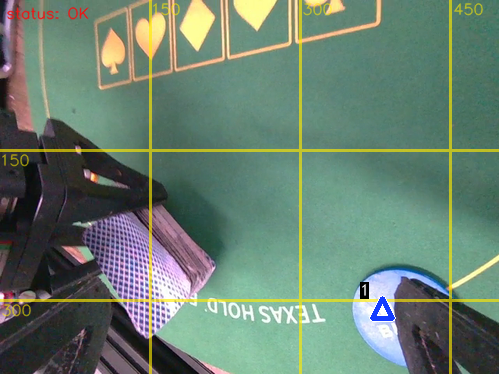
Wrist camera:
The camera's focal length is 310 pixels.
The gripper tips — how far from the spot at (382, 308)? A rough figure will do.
9 cm
